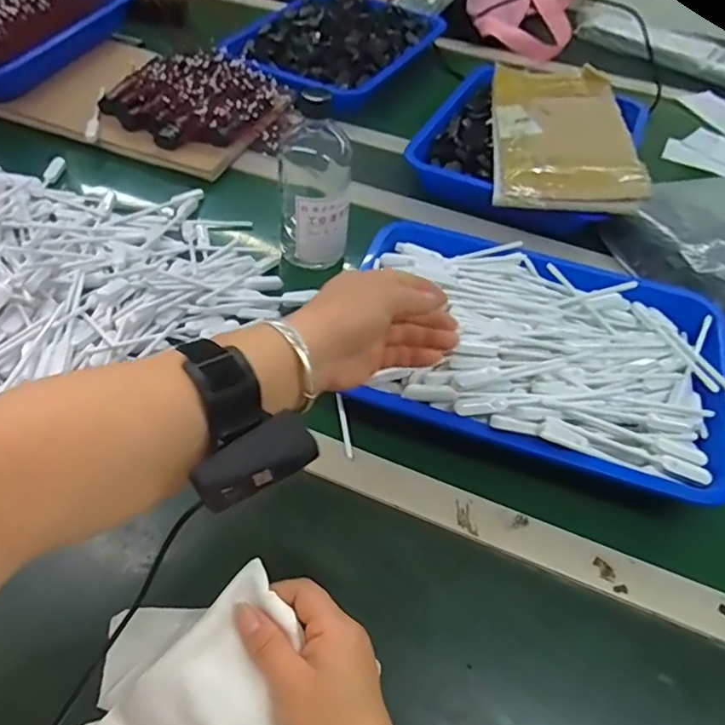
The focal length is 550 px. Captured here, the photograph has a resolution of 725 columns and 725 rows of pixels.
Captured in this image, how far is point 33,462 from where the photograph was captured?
24.9 centimetres

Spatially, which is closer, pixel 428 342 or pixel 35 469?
pixel 35 469

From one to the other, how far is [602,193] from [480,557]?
1.510ft

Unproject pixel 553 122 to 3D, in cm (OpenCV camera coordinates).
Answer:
(24.7, -30.9, 78.6)

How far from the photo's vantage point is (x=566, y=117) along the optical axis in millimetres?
793

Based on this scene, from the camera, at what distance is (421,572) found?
408 millimetres

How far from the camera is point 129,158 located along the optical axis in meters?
0.781

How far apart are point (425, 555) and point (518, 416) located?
13.8 centimetres

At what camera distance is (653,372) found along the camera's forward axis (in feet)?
1.751

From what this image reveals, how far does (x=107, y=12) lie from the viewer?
36.23 inches

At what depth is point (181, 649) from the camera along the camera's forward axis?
0.973ft

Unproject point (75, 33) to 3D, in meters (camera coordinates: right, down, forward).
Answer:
(-0.439, -0.492, 0.873)

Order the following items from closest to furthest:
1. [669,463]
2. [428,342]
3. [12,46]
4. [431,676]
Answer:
[431,676] → [428,342] → [669,463] → [12,46]

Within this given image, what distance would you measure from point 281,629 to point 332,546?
0.110 meters

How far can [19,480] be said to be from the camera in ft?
0.800

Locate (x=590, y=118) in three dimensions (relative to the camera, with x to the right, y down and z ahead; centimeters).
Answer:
(29.5, -31.1, 78.5)

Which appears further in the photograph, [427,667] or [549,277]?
[549,277]

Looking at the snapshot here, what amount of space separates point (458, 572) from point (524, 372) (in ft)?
0.607

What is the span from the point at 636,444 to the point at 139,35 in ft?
3.541

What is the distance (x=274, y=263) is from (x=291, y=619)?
0.425m

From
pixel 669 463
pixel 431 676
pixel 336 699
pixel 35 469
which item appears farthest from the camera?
pixel 669 463

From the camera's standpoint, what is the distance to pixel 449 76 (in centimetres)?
107.2

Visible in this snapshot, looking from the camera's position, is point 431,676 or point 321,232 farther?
point 321,232
